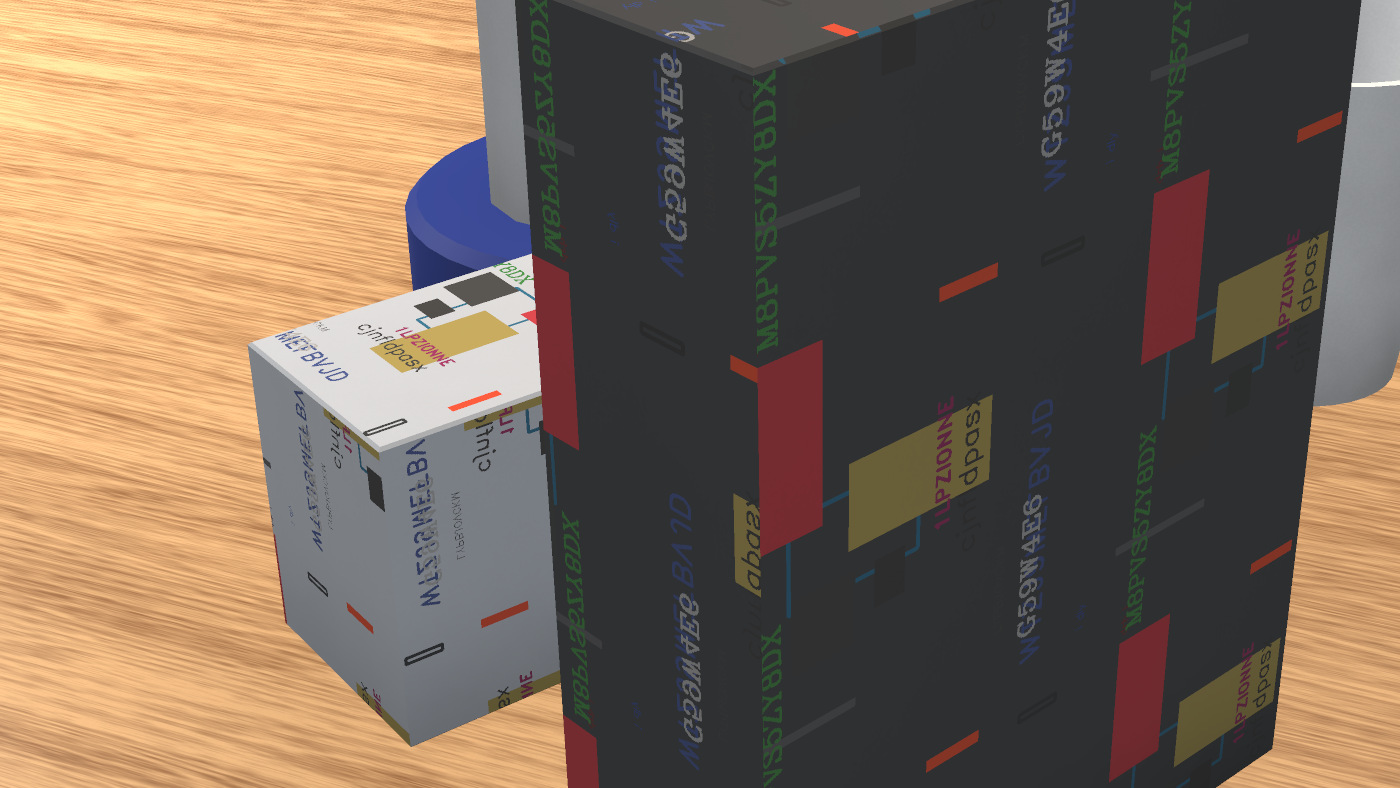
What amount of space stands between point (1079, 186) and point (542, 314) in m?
0.10

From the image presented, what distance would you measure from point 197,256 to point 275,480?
0.24m

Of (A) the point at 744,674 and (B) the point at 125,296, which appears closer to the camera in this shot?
(A) the point at 744,674

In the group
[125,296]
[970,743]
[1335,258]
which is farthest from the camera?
[125,296]

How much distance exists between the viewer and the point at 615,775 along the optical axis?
437mm

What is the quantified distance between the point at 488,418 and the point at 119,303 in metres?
0.28

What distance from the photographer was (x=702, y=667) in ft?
1.31

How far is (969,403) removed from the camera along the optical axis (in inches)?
15.66

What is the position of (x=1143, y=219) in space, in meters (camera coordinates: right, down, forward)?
(0.081, -0.032, 0.413)

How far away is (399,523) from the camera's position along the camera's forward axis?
0.50 m

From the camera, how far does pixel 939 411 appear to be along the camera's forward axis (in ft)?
1.29

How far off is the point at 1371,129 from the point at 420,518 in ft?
0.92

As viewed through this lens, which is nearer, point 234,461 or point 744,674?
point 744,674

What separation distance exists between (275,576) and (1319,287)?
282mm

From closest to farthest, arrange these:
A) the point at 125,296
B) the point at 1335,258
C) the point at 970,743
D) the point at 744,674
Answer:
the point at 744,674
the point at 970,743
the point at 1335,258
the point at 125,296

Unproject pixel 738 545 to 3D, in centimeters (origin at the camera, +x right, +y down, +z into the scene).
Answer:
(0.6, 2.5, 37.8)

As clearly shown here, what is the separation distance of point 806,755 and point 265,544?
25.0 centimetres

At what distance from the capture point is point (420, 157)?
845mm

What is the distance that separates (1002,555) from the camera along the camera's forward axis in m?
0.42

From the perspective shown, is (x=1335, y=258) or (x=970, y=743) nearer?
(x=970, y=743)

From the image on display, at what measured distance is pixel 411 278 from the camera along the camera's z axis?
0.75 m

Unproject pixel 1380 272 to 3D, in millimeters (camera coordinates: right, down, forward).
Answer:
(191, -34, 639)

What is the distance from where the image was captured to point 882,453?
0.39 meters
